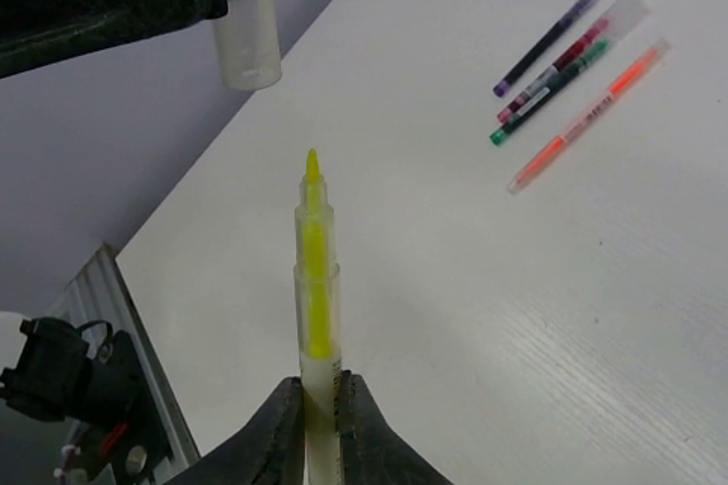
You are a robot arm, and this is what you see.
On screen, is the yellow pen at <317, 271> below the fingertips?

No.

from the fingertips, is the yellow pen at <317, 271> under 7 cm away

Yes.

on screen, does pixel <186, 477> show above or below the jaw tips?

Below.

